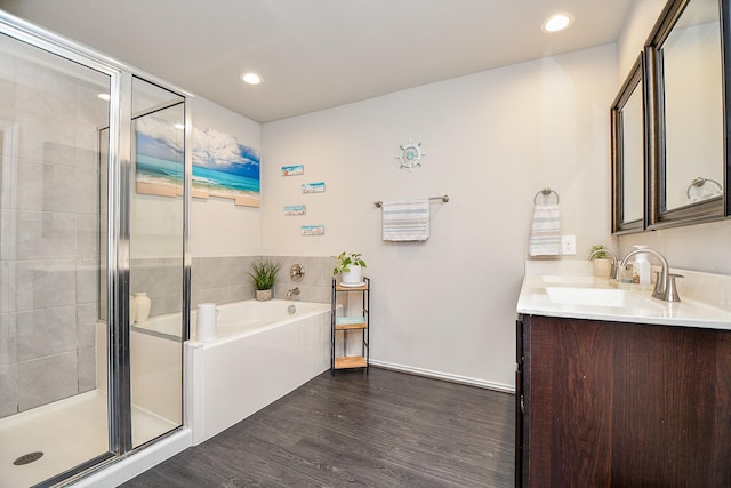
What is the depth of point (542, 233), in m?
2.268
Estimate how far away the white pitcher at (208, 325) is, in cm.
200.6
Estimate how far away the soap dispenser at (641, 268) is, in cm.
150.3
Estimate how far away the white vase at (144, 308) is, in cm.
176.5
